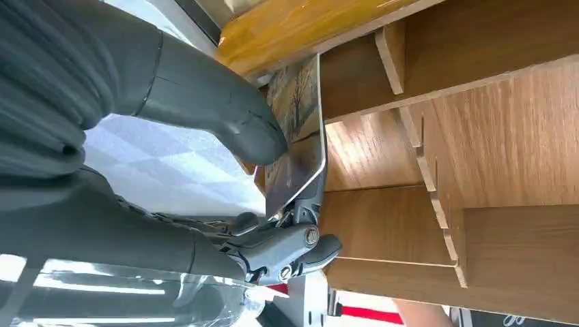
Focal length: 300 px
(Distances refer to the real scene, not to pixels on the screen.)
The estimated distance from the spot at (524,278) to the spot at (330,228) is 12 centimetres.
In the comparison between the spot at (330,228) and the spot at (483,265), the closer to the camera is the spot at (483,265).
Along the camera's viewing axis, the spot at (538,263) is 17 centimetres out.
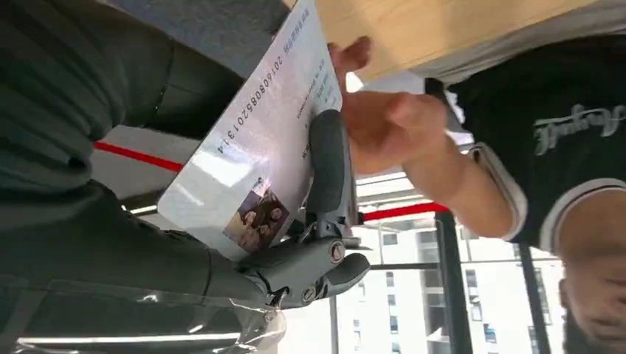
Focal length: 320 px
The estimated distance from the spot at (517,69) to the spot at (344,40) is 46 centimetres.
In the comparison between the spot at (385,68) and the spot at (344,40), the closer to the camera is the spot at (344,40).
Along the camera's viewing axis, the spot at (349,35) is 49 centimetres out.
